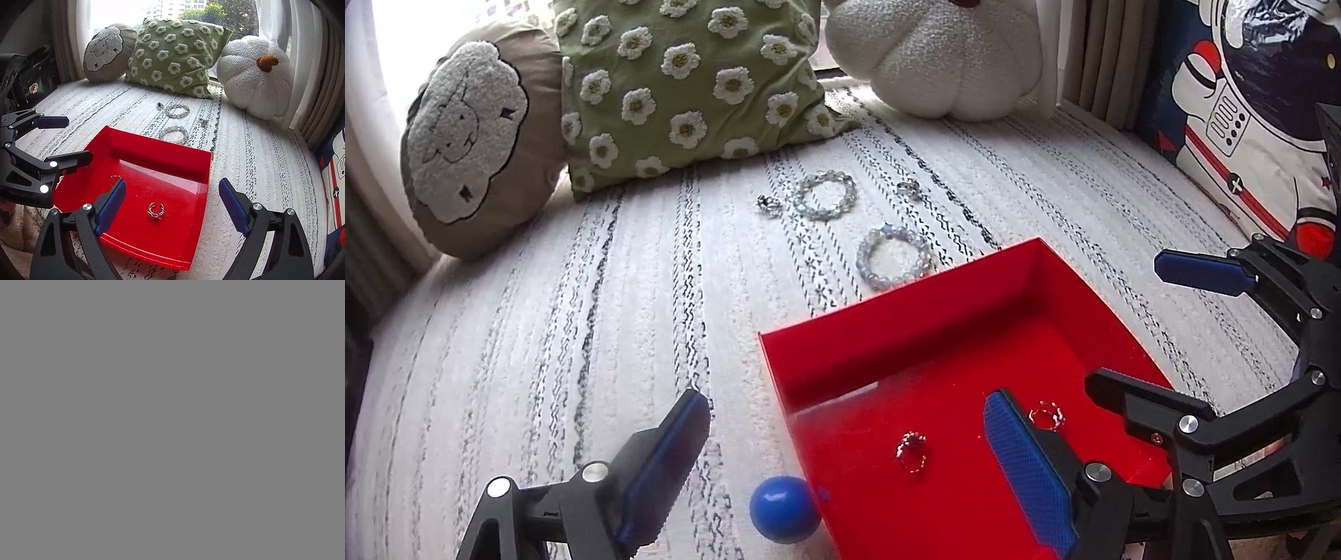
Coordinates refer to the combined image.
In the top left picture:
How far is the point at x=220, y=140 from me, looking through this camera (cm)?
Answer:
approximately 31.4 cm
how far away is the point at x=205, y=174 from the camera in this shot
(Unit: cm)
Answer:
approximately 21.5 cm
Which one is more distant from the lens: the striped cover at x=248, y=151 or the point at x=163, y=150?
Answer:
the striped cover at x=248, y=151
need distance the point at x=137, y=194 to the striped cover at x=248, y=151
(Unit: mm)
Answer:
approximately 273 mm
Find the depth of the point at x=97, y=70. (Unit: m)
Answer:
approximately 0.504 m
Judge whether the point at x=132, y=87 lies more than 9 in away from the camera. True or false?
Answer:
true
